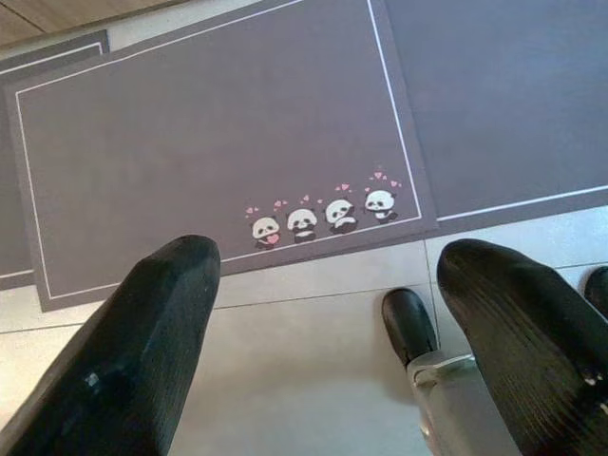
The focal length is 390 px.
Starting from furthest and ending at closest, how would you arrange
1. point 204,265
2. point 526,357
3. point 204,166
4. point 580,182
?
point 204,166 → point 580,182 → point 204,265 → point 526,357

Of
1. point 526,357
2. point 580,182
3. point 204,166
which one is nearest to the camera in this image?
point 526,357

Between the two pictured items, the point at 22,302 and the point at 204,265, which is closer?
the point at 204,265

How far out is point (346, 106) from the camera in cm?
63.8

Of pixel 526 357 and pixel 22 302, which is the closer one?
pixel 526 357

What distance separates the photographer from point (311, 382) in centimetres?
65.3

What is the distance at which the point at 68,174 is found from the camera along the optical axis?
0.736 meters

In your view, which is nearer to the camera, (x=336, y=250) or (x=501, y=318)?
(x=501, y=318)

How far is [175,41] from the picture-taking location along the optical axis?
0.701 metres

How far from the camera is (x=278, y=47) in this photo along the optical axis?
2.174 feet

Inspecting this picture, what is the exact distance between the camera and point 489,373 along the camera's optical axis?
0.081m

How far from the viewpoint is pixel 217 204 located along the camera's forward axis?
26.78 inches

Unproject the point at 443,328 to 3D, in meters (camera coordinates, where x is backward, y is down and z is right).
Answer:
(-0.613, 0.161, 0.215)

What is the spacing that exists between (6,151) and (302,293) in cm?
65.3

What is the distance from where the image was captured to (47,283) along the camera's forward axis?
74.7cm

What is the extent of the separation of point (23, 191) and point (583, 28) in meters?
1.017

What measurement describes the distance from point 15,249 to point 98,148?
0.267 m

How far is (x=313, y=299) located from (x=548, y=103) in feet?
1.576

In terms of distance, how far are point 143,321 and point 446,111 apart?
0.634 m

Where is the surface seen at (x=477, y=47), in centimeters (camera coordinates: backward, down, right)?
(-60.5, -28.4, 26.7)

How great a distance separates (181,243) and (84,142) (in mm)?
774

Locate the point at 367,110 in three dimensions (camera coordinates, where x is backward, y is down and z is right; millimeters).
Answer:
(-632, -191, 97)

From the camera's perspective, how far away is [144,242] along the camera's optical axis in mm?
709
